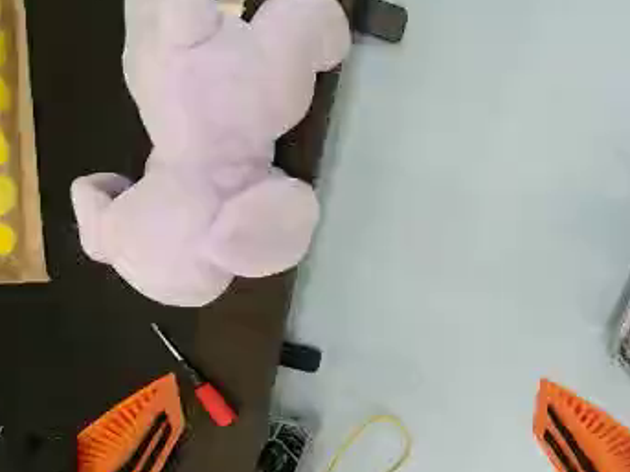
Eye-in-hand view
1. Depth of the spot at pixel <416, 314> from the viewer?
Around 114.5 centimetres
